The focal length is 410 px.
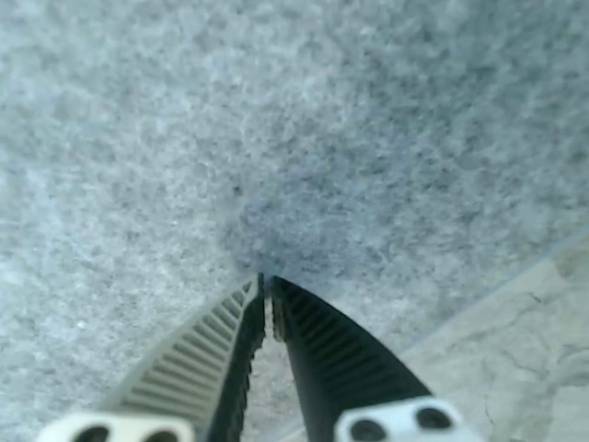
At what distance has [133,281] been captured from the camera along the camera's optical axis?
11.4cm

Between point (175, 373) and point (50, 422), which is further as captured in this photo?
point (50, 422)

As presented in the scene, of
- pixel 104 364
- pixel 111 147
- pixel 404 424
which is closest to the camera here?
pixel 404 424

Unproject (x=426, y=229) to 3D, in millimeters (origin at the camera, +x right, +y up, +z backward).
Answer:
(36, -2, -111)

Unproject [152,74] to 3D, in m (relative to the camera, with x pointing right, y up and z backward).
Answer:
(-0.028, 0.029, -0.083)

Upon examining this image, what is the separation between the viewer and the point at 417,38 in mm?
83

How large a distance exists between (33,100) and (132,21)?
27 mm

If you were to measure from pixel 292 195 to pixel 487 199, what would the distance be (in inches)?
1.97

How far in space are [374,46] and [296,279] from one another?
64 millimetres

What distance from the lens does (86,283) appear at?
11.3 centimetres

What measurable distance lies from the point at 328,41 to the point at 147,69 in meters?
0.036

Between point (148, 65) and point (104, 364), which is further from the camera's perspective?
point (104, 364)

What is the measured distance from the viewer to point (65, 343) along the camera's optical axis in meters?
0.126

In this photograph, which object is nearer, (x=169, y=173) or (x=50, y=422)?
(x=169, y=173)

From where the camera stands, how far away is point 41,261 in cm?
10.8

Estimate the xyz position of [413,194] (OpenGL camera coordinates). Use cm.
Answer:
(3.0, 0.7, -10.4)

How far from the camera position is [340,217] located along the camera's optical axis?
0.107 metres

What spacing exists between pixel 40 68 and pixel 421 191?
0.286 feet

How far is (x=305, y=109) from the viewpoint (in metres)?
0.090

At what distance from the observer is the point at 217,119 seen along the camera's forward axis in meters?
0.090

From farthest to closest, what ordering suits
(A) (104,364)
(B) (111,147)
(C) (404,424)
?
(A) (104,364), (B) (111,147), (C) (404,424)

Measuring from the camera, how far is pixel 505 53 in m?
0.086
